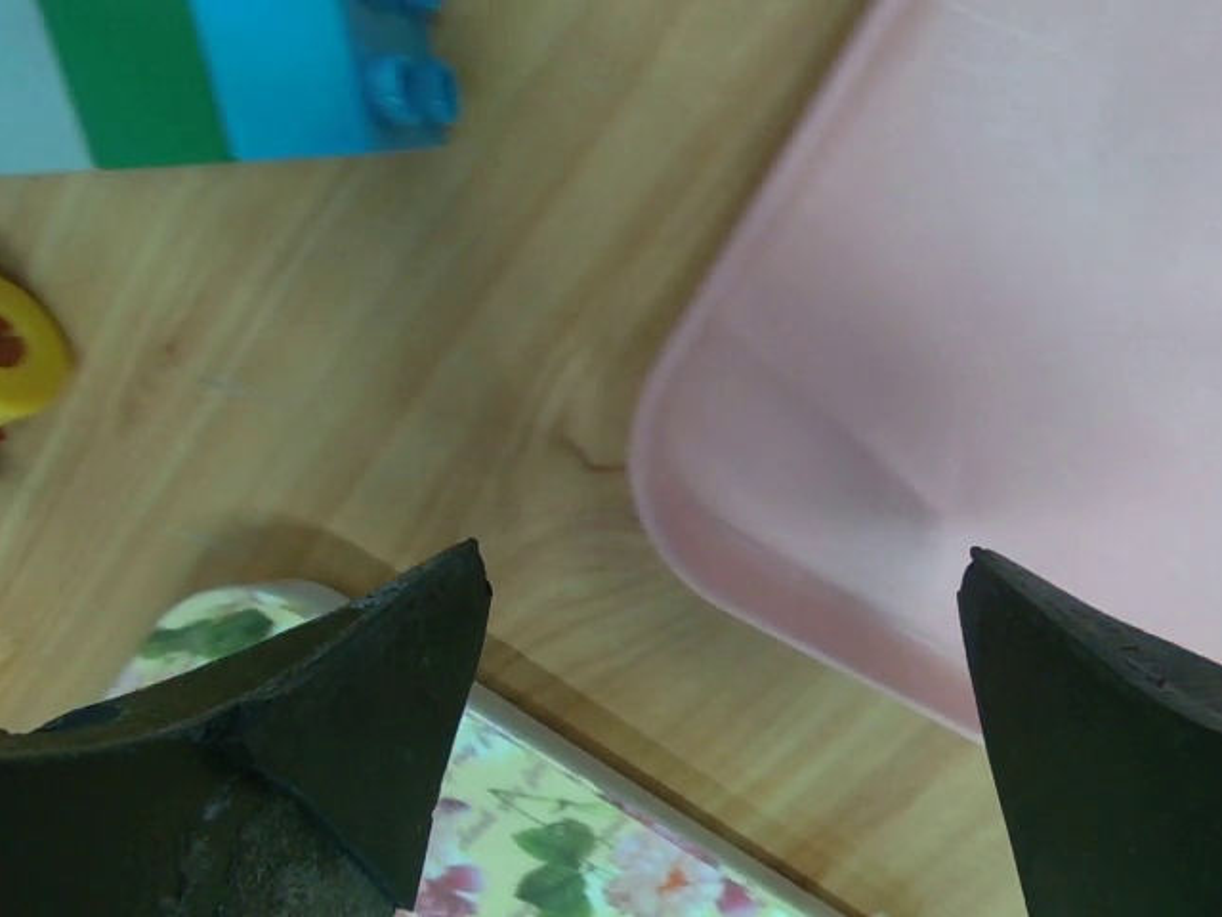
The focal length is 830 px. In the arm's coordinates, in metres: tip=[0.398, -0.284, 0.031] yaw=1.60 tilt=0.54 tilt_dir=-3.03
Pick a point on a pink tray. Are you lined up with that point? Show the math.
Pink tray: pixel (1100, 333)
Where the gripper would land: (728, 523)
Offset right in the image: about 0.067 m
Offset up in the image: about 0.040 m
Image right, in the arm's axes = (cos(yaw), sin(yaw)) = (cos(1.60), sin(1.60)) = (-0.029, 1.000)
Image up, in the arm's axes = (-sin(yaw), cos(yaw)) = (-1.000, -0.029)
Move = offset right * image right + offset up * image up = 0.067 * (-0.029, 1.000) + 0.040 * (-1.000, -0.029) = (-0.042, 0.066) m
Goal = tip + move = (0.398, -0.284) + (-0.042, 0.066) = (0.356, -0.218) m
Length of the move = sqrt((-0.042)^2 + 0.066^2) = 0.078 m
Lined up (within 0.02 m)? 0.078 >= 0.02, so no
